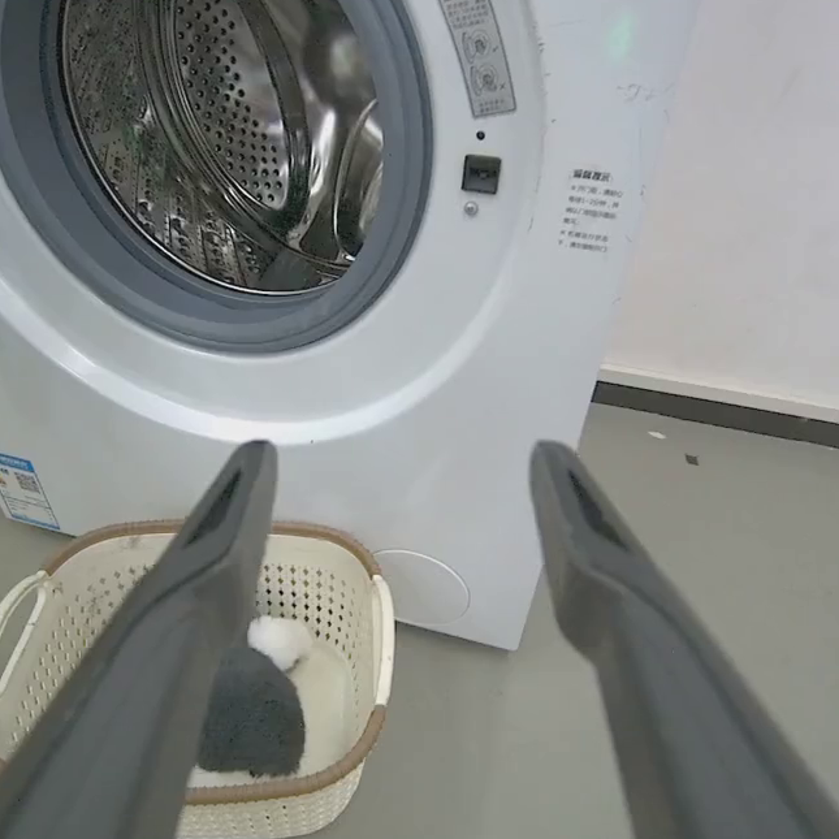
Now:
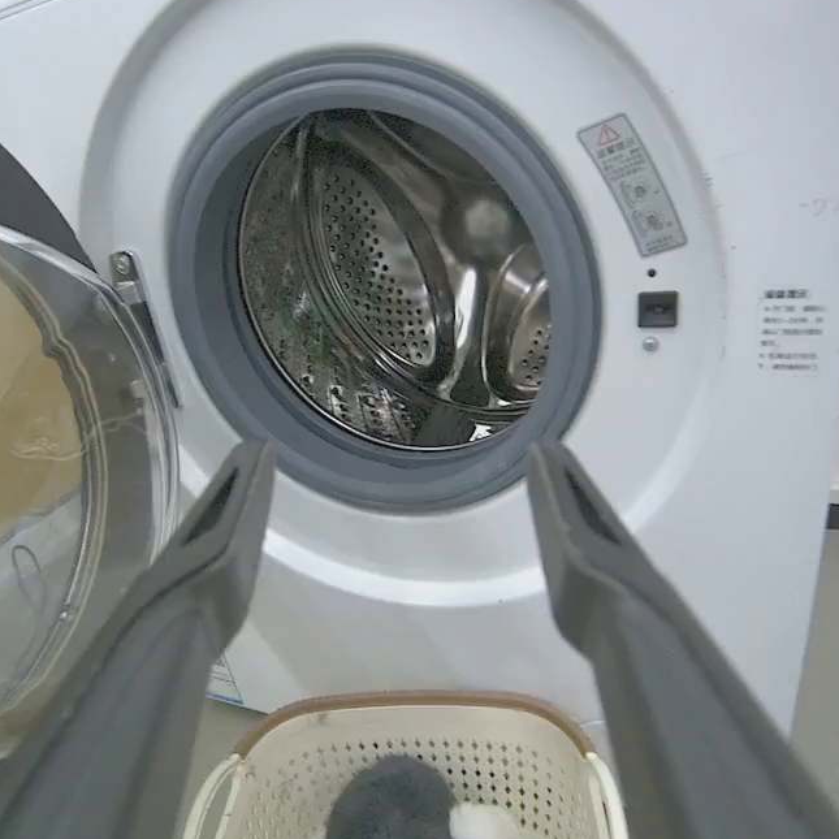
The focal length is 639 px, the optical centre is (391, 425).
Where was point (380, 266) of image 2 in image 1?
[236, 90]
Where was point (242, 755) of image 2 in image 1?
[49, 572]
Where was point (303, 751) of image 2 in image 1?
[114, 571]
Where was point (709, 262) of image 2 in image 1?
[532, 132]
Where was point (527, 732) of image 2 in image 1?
[327, 559]
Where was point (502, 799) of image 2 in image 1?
[301, 614]
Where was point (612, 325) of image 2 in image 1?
[438, 184]
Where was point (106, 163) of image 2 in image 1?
out of view
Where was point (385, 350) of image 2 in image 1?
[235, 186]
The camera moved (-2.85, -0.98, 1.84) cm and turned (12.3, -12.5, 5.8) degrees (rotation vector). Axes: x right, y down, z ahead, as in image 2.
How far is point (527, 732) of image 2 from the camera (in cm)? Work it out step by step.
In image 1: (327, 559)
Lens distortion: small
Without the rotation = (327, 559) rotated by (-12.3, 12.5, -5.8) degrees = (490, 712)
Disparity in x = 490 - 527 = -37 px
Pixels from centre = 490 - 391 = 99 px
Depth = (focal length * move right - pixels from centre * move ahead) / disparity = (639 * (-2.85) - 99 * 1.84) / (-37) = (-1821.15 - 182.16) / (-37) = -2003.31 / (-37) = 54.1 cm
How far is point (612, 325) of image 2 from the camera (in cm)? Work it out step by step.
In image 1: (438, 184)
Lens distortion: small
Without the rotation = (438, 184) rotated by (-12.3, 12.5, -5.8) degrees = (558, 315)
Disparity in x = 558 - 612 = -54 px
Pixels from centre = 558 - 391 = 167 px
Depth = (focal length * move right - pixels from centre * move ahead) / disparity = (639 * (-2.85) - 167 * 1.84) / (-54) = (-1821.15 - 307.28) / (-54) = -2128.43 / (-54) = 39.4 cm
